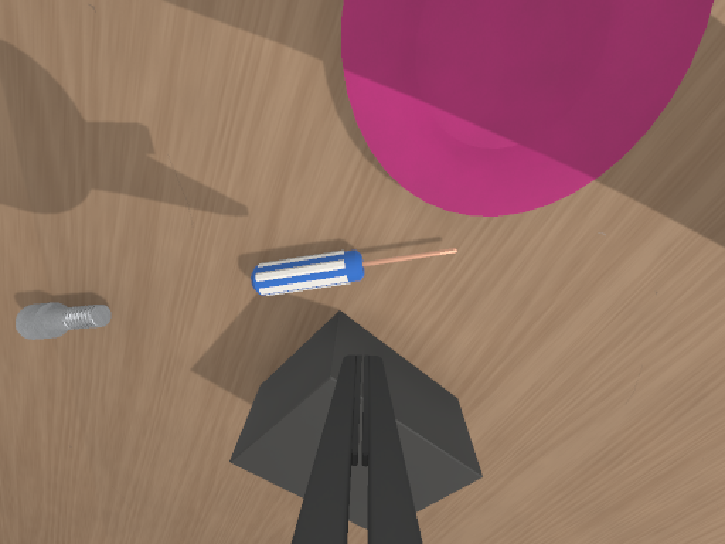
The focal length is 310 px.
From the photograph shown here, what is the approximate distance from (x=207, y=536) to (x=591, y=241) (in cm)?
50.7

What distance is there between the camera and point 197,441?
0.290 metres

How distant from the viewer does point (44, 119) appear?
0.552 feet

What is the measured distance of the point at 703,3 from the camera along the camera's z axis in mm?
131

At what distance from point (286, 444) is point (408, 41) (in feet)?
0.754

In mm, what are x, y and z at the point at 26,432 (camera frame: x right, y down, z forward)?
(-317, 151, 289)

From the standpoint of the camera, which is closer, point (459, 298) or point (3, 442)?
point (459, 298)

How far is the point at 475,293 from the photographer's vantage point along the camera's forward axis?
21.4cm

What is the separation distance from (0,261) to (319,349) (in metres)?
0.224

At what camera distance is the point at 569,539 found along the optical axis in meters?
0.361

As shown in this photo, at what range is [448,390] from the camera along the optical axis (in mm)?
256

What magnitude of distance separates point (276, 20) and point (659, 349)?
0.332m

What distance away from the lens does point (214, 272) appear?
0.209 metres

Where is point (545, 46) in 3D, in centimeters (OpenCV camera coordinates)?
(8.8, -10.8, 14.7)

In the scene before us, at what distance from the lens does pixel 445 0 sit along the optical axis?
0.140m

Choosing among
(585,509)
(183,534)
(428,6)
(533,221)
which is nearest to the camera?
(428,6)

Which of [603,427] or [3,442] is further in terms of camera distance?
[3,442]
